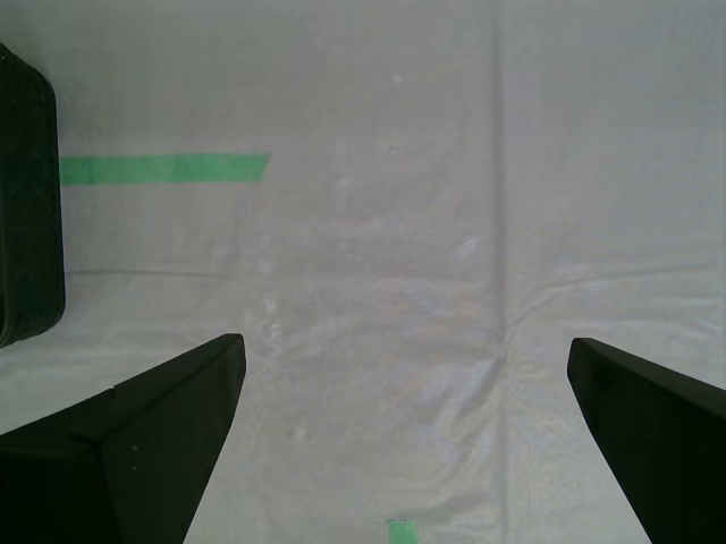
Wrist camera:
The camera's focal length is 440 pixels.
depth at the black basket at column 26, row 205:
0.265 m
viewer distance to pixel column 576, row 516:
0.334 m
measured distance the black basket at column 26, row 205 to pixel column 120, row 85:
0.101 m
distance camera to pixel column 461, row 103:
0.314 m
3D dist pixel column 478, row 137 to pixel column 576, row 516:
0.297 m
estimated depth of pixel column 478, row 137:
0.316 m
Euclidean distance pixel column 486, row 516 to pixel column 203, row 50:
0.395 m
pixel column 486, row 516 depth:
0.328 m
